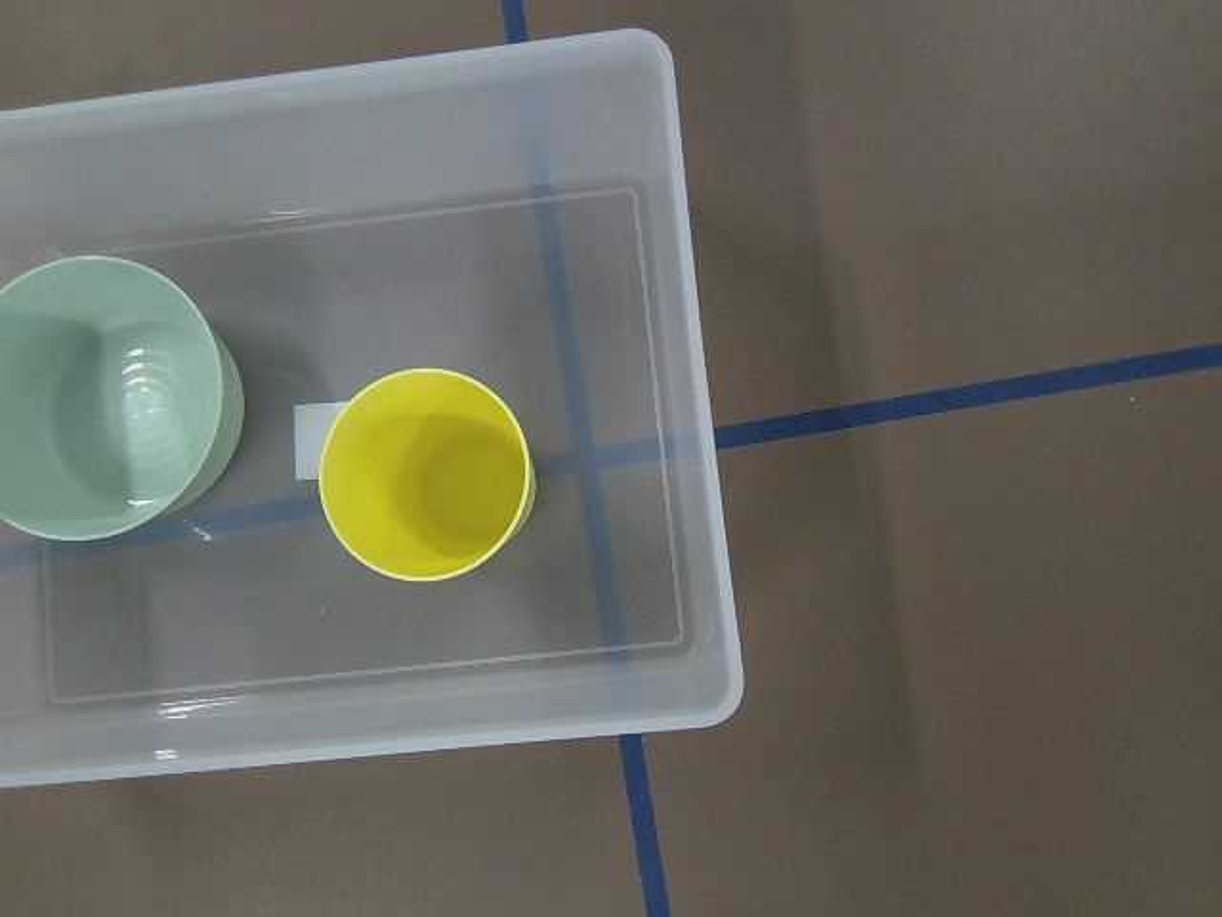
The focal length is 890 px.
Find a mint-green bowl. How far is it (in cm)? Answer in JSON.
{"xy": [121, 386], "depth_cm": 41.2}
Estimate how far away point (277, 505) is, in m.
0.41
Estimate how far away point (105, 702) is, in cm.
40.1
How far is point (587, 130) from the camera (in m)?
0.37
